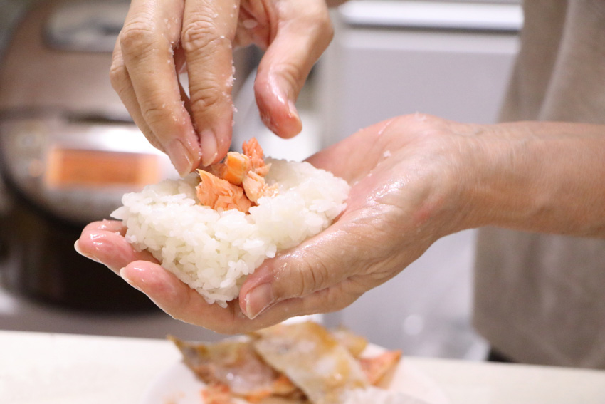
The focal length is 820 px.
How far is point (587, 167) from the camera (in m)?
0.386
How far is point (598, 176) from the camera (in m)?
0.386
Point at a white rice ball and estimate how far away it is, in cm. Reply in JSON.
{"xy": [229, 231], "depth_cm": 34.3}
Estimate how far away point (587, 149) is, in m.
0.388
